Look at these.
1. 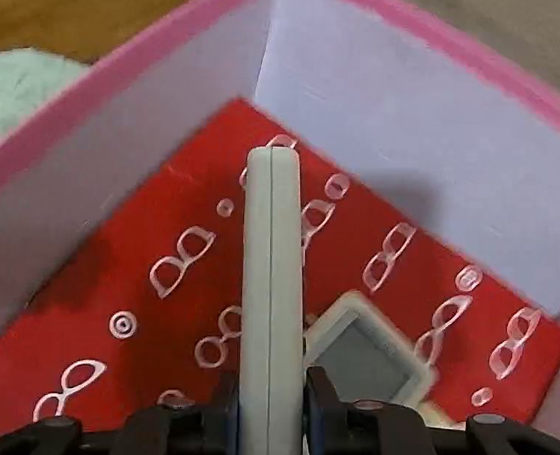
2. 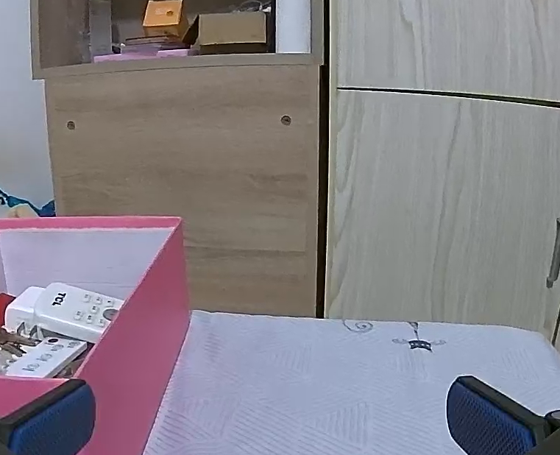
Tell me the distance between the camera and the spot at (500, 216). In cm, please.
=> That's 75.8 cm.
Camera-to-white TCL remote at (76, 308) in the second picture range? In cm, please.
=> Somewhere near 44.0 cm.
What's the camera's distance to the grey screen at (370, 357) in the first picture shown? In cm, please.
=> Estimated at 20.7 cm.
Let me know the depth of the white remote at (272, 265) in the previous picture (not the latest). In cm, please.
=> Somewhere near 14.1 cm.
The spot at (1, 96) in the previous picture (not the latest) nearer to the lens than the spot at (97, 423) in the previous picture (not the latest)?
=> No
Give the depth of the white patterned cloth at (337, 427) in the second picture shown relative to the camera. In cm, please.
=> Its depth is about 37.2 cm.
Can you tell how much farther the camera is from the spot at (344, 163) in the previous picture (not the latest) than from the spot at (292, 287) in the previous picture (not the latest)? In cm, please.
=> Approximately 12.6 cm.
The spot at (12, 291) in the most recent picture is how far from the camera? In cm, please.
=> The spot at (12, 291) in the most recent picture sits about 52.1 cm away.
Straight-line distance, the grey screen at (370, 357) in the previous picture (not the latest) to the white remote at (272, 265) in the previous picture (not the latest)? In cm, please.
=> Looks like 8.7 cm.
